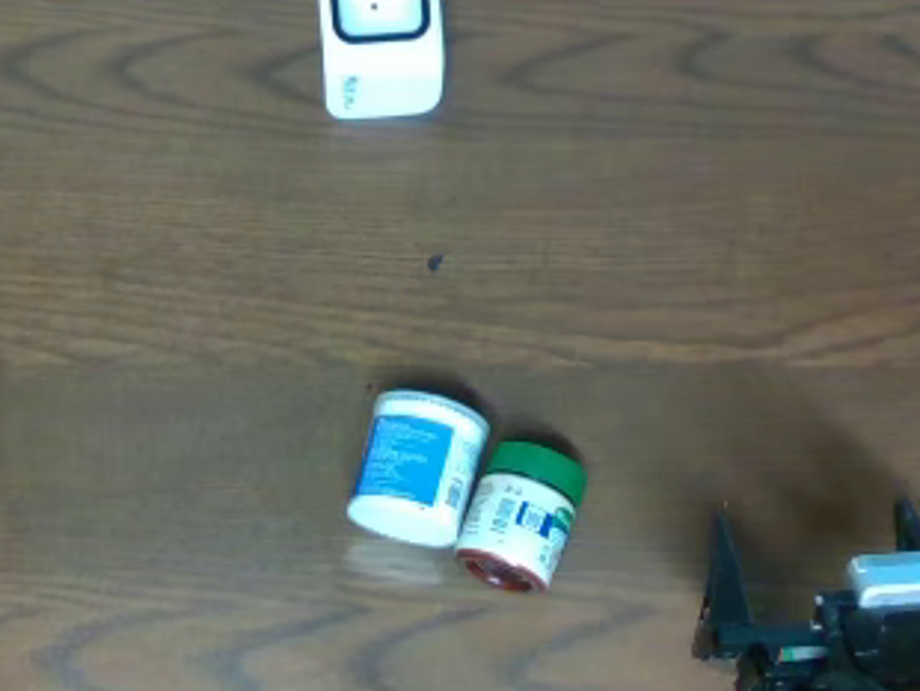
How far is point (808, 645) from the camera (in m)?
0.697
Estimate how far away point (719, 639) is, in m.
0.706
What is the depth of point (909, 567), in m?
0.754
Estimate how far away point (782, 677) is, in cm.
70.4
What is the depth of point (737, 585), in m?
0.722
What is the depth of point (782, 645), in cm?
69.8
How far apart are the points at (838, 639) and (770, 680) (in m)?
0.041
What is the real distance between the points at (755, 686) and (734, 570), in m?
0.062
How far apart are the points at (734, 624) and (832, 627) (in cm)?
4.9
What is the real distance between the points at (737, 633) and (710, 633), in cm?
1.5
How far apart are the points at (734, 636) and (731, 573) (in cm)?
4.0
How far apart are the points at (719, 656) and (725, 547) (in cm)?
6.0
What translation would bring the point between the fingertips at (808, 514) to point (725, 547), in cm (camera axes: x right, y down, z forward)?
-5.3, 1.7, -2.0
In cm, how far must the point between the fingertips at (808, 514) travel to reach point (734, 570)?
6.8
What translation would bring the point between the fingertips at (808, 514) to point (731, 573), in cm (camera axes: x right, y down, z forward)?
-5.4, 3.0, -3.5
